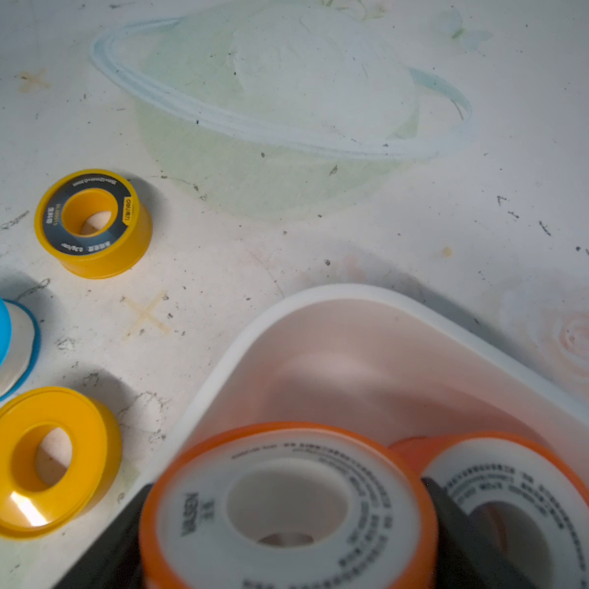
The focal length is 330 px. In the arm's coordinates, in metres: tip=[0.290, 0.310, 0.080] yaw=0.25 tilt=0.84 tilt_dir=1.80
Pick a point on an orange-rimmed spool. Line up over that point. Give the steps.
Orange-rimmed spool: at (376, 510)
Spot straight below the gripper: (277, 474)
Offset right in the image ≈ 0.018 m
Offset up in the image ≈ 0.001 m
Image right, in the arm's axes = (cos(yaw), sin(yaw)) = (cos(0.25), sin(0.25)) = (0.969, 0.247)
Image up, in the arm's axes = (-sin(yaw), cos(yaw)) = (-0.247, 0.969)
Move = offset right × image right + offset up × image up = 0.018 × (0.969, 0.247) + 0.001 × (-0.247, 0.969) = (0.017, 0.005) m
New position = tip + move = (0.290, 0.310) + (0.017, 0.005) = (0.307, 0.315) m
Length of the move = √(0.017² + 0.005²) = 0.018 m
Lined up to begin with (within 0.02 m)? 0.018 < 0.02, so yes
